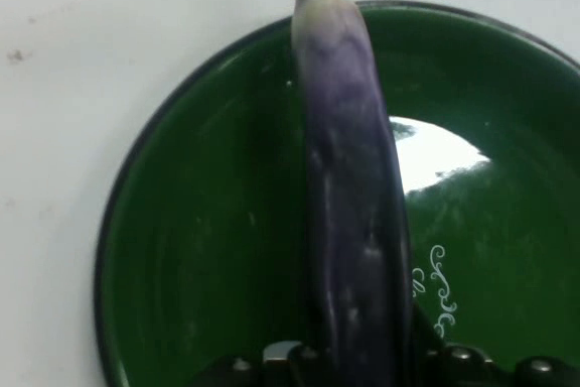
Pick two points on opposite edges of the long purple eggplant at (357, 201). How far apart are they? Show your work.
Physical size ≈ 2.5 cm
Edges: (310, 206), (403, 197)
Size in pixels = √((403 - 310)² + (206 - 197)²) = 93 px
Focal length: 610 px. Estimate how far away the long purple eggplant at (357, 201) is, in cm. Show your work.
Distance = focal length · physical size / size in pixels = 610 · 2.5 / 93 = 16.4 cm
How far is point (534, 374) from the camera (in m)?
0.137
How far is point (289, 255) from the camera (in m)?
0.259
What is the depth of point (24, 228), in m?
0.270
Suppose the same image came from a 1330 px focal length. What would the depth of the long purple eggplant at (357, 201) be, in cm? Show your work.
Distance = focal length · physical size / size in pixels = 1330 · 2.5 / 93 = 35.8 cm
